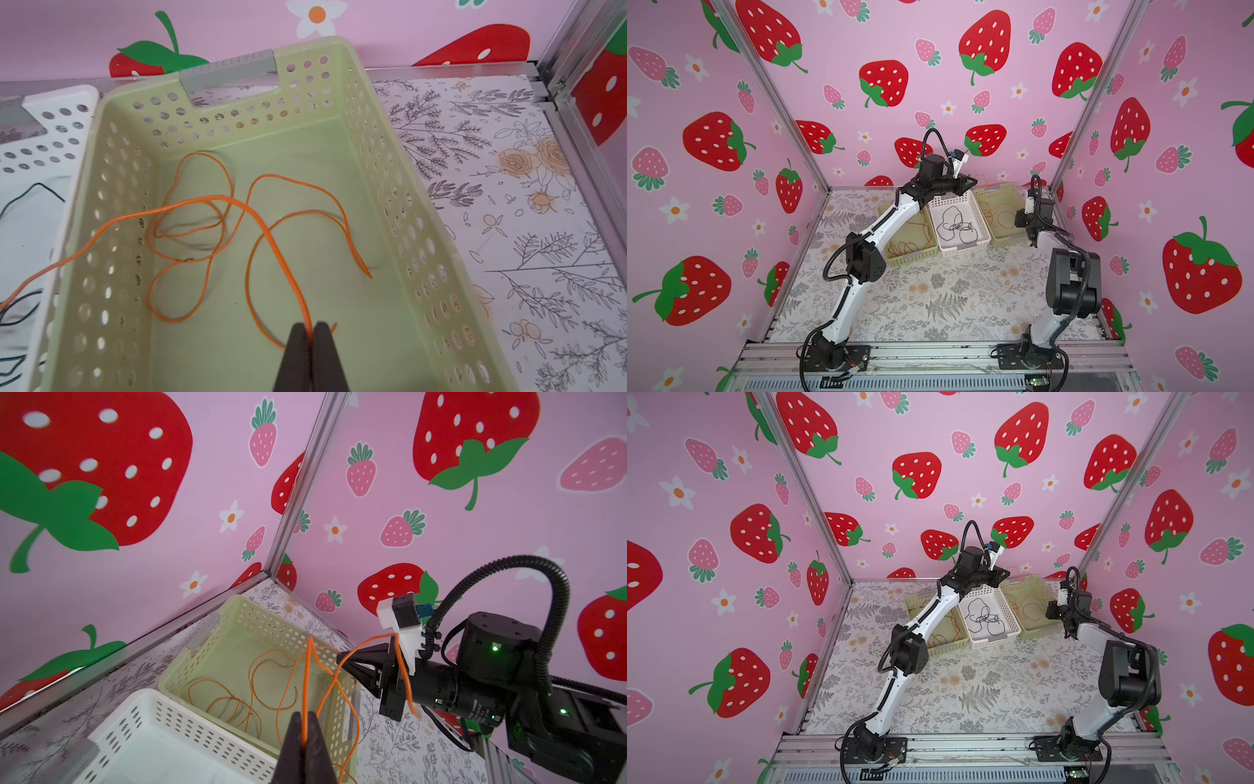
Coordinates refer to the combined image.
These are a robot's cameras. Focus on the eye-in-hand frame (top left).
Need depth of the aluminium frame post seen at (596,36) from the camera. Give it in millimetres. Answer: 301
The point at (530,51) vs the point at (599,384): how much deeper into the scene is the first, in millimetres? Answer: 144
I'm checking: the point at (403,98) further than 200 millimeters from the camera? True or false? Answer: True
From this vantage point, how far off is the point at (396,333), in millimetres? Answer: 229
